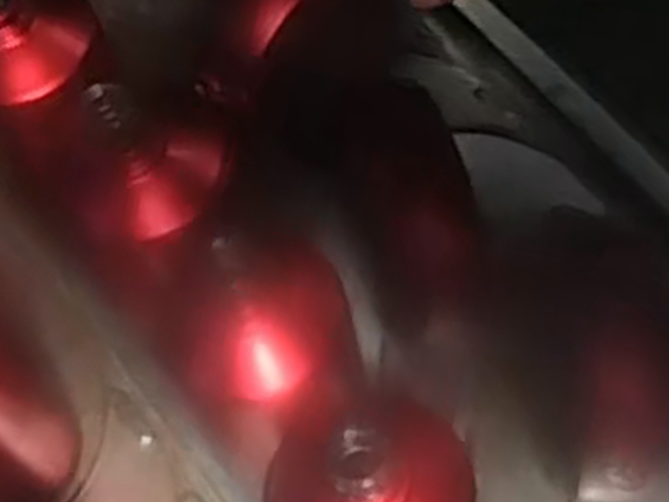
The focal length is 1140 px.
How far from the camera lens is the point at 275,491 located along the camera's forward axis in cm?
42.8

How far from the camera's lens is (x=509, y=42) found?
0.719 metres

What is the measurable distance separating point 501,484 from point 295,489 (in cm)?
21.6

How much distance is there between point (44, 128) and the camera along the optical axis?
1.728 feet

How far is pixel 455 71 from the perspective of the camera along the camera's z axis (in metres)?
0.720

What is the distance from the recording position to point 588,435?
60.1 centimetres

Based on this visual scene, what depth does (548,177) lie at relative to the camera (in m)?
0.687

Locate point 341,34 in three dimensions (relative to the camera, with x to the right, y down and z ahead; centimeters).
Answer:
(0.5, -13.1, 71.7)

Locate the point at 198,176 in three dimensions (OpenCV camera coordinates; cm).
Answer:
(-5.8, -3.2, 50.9)

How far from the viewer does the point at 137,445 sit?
0.637 metres

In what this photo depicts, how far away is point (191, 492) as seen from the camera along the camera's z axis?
626 millimetres

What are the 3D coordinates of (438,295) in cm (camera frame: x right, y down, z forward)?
(5.2, 2.2, 56.3)

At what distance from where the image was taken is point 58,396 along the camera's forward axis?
612 mm
